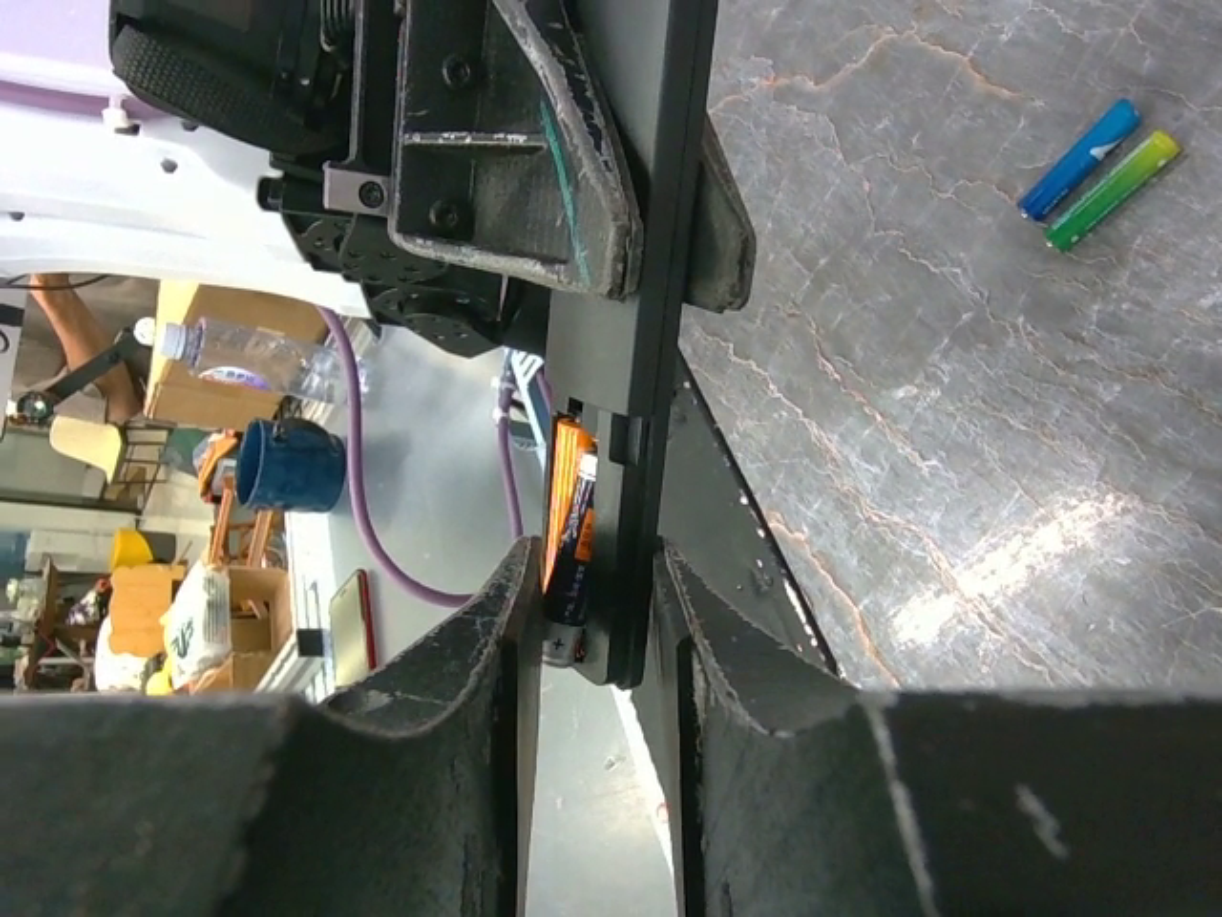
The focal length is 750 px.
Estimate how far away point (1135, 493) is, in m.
0.233
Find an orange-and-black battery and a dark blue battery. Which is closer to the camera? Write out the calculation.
Orange-and-black battery: pixel (566, 587), depth: about 14.1 cm
Dark blue battery: pixel (1114, 128), depth: about 24.6 cm
Compare the depths: 14.1 < 24.6
Closer: orange-and-black battery
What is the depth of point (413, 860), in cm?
5.4
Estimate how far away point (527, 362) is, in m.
0.526
